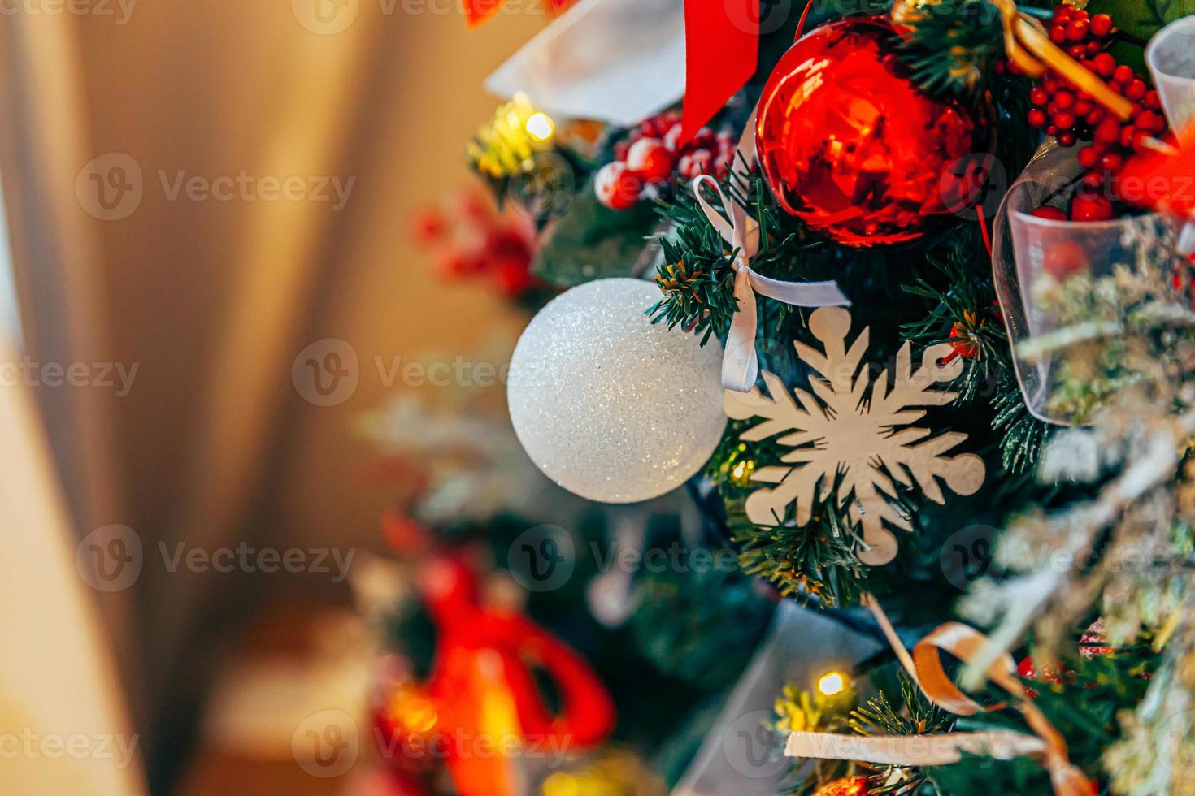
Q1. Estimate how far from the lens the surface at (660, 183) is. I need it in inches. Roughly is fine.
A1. 17

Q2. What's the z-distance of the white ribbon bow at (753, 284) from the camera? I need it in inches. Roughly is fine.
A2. 15

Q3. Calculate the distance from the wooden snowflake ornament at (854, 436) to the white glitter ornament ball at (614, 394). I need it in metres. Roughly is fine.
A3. 0.09

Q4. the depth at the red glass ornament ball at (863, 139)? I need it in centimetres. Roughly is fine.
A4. 35

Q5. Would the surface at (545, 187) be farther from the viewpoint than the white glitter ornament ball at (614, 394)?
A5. yes

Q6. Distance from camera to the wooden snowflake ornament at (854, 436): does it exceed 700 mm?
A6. no

